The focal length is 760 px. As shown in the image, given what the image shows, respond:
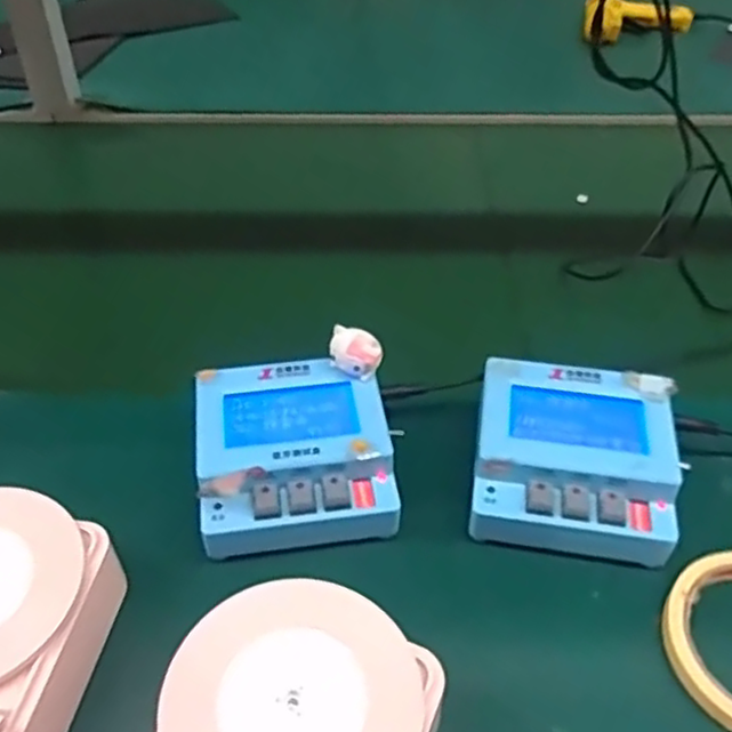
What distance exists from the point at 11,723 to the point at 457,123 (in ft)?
2.076

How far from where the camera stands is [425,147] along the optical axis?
76.7 centimetres

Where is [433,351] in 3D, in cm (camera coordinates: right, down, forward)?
(4.7, -1.0, 53.0)

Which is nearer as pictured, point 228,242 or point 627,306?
point 627,306

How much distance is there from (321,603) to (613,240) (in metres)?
0.414

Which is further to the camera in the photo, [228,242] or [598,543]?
[228,242]

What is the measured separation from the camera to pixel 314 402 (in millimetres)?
418

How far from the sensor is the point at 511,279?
0.588 metres

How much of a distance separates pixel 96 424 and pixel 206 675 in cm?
24.8

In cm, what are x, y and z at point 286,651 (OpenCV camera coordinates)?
(-3.3, 11.7, 31.1)

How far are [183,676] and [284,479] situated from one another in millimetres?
111

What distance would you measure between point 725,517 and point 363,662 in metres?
0.235

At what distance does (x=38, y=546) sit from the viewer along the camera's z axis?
34.6 cm

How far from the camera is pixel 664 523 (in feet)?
1.255

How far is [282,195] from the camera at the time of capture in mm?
832

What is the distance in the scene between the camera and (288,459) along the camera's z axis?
15.15 inches

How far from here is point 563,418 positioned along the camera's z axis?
41.2 cm

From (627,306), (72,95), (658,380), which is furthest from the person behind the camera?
(72,95)

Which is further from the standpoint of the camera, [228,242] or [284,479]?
[228,242]

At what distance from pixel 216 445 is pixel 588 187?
17.32 inches

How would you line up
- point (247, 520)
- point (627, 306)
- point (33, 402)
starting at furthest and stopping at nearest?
point (627, 306), point (33, 402), point (247, 520)

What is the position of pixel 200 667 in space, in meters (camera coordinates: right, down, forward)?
(-0.067, 0.122, 0.307)

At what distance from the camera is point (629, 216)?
633 millimetres
